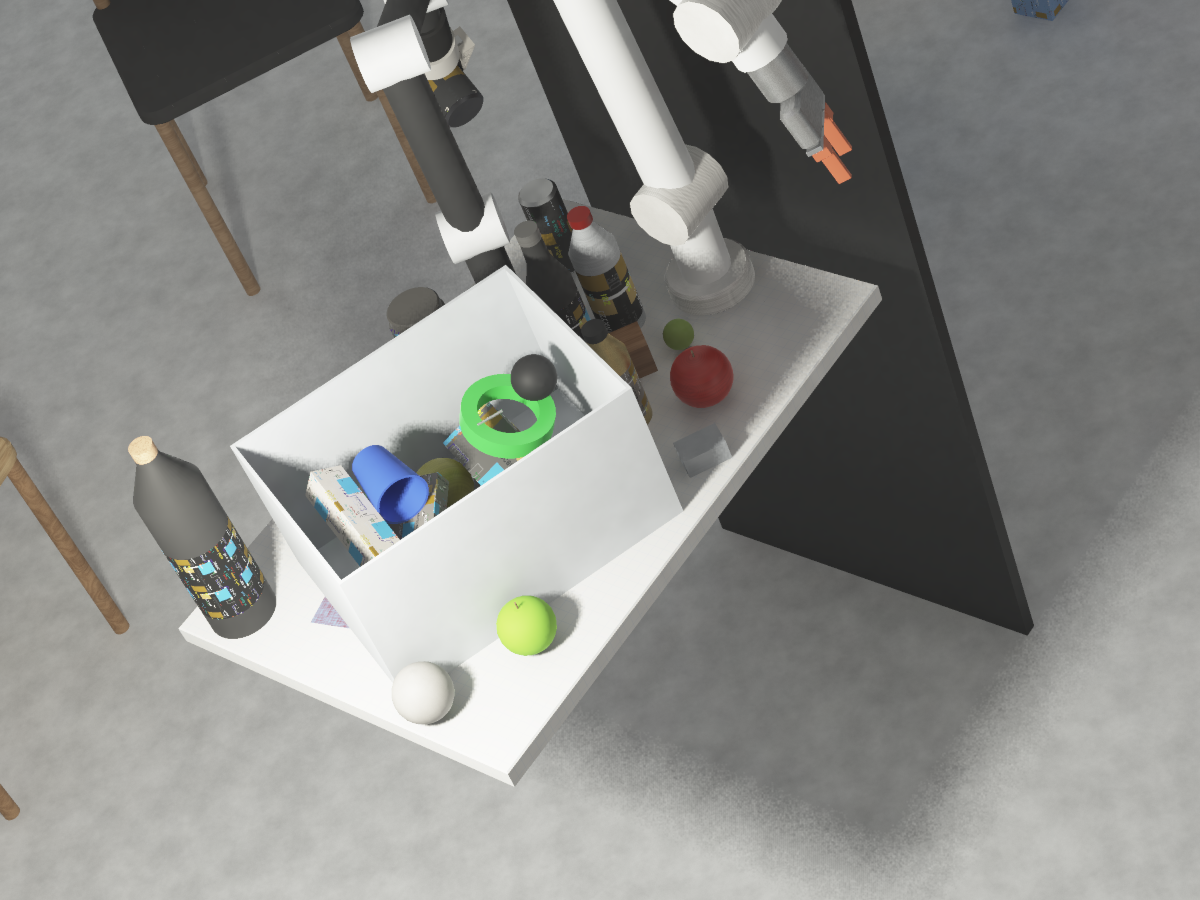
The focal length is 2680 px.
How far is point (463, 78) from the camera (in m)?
3.72
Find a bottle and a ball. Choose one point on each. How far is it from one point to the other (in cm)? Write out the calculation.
Bottle: pixel (603, 272), depth ≈ 336.1 cm
Ball: pixel (533, 377), depth ≈ 320.5 cm
Gap in the image plane ≈ 16.0 cm
Depth gap = 336.1 − 320.5 = 15.6 cm
Total distance = √(gap in the image plane² + depth gap²) = √(16.0² + 15.6²) = 22.3 cm
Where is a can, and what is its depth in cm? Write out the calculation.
Pixel: (548, 217)
Edge pixels: (532, 180), (571, 272)
Size in the image = √((571 − 532)² + (272 − 180)²) = 100 px
True size ≈ 13.9 cm
Distance from the camera = focal length × true size ÷ size in the image = 2680 × 13.9 ÷ 100 = 372.5 cm
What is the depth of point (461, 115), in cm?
372.7
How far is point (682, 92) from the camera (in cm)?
344.0
